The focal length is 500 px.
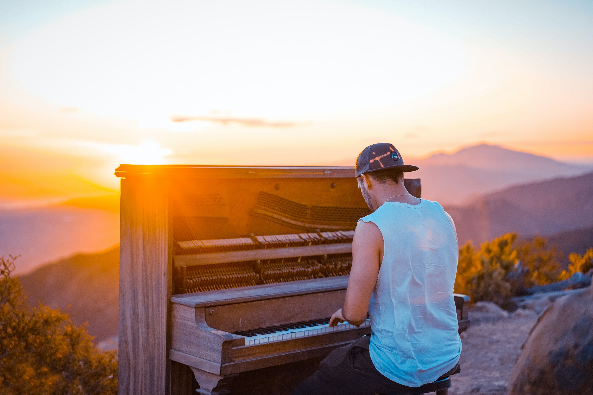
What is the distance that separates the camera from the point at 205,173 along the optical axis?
3.14 meters

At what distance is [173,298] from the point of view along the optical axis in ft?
9.77

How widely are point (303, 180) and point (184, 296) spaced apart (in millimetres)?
1319

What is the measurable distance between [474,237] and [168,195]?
15.1 meters

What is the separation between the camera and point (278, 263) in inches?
141

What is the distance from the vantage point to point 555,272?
1159 centimetres

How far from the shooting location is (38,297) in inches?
365

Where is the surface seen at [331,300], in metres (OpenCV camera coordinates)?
(0.24, 0.72, 3.53)

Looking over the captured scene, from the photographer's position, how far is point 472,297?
939cm

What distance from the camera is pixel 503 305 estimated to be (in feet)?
30.8

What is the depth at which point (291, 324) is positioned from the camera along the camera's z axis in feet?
10.5

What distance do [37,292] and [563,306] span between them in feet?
32.7

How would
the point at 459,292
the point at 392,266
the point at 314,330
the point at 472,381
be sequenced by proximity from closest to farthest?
the point at 392,266 < the point at 314,330 < the point at 472,381 < the point at 459,292

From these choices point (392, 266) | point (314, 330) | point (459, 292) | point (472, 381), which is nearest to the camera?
point (392, 266)

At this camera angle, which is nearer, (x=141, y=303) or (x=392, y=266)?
(x=392, y=266)

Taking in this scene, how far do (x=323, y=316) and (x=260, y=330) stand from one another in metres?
0.60

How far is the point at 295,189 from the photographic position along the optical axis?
381 centimetres

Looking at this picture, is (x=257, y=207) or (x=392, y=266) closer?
(x=392, y=266)

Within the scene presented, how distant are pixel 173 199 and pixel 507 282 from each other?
27.9ft

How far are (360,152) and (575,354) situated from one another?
123cm

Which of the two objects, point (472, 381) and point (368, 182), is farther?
point (472, 381)

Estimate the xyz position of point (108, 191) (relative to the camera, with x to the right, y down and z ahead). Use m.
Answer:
(-1.49, -0.05, 4.00)

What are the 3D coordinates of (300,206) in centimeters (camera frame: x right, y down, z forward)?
(3, 7, 385)
